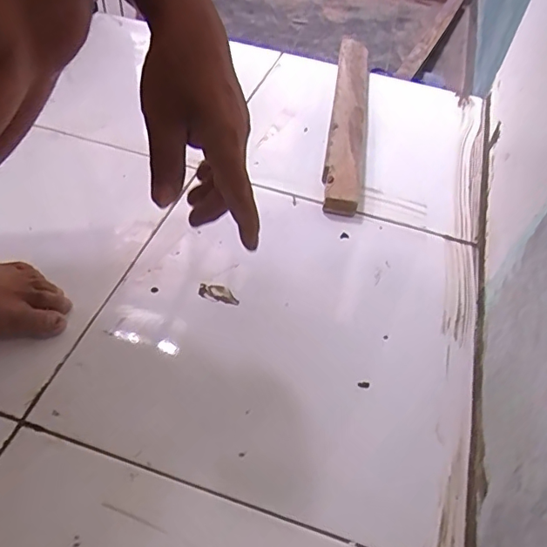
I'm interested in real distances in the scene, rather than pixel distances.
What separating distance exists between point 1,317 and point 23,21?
0.907 ft

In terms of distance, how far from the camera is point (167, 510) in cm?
41.6

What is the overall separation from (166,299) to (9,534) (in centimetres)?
25.9

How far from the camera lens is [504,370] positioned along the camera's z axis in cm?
47.5

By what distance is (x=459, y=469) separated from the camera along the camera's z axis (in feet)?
1.503

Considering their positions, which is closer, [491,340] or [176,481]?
[176,481]

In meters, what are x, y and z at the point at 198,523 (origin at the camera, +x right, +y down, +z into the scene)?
(-0.061, 0.201, 0.409)

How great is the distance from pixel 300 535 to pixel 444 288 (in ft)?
1.074

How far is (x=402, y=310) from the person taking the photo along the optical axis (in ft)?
1.910

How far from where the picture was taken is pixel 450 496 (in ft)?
1.456

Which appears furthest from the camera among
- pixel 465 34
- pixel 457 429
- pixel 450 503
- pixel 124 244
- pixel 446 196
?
pixel 465 34

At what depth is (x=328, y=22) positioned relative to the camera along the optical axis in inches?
65.69

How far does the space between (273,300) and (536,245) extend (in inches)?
10.61

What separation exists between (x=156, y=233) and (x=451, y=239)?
37.9 cm

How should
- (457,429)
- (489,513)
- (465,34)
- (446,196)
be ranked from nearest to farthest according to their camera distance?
(489,513), (457,429), (446,196), (465,34)

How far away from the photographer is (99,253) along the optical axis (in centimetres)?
61.8

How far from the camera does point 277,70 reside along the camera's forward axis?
3.269 feet

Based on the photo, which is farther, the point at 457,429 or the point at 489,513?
the point at 457,429

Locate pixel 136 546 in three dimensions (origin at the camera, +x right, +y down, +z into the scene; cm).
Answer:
(-10.8, 21.5, 40.0)

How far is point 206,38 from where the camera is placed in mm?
339

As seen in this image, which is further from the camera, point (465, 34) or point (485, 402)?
point (465, 34)

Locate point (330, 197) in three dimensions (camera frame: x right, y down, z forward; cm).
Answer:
(7.5, -10.1, 67.2)

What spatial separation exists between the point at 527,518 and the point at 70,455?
360mm
